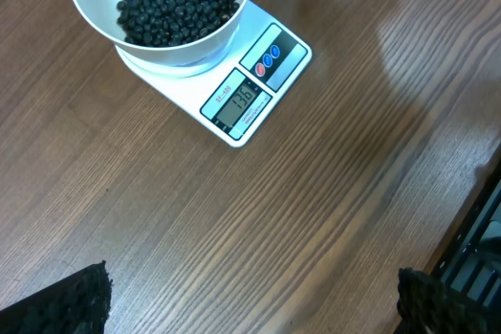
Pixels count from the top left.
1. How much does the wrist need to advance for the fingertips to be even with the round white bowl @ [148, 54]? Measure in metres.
0.221 metres
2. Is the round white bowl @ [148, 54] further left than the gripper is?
Yes
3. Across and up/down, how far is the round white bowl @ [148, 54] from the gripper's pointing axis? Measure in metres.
0.099 metres left, then 0.046 metres up
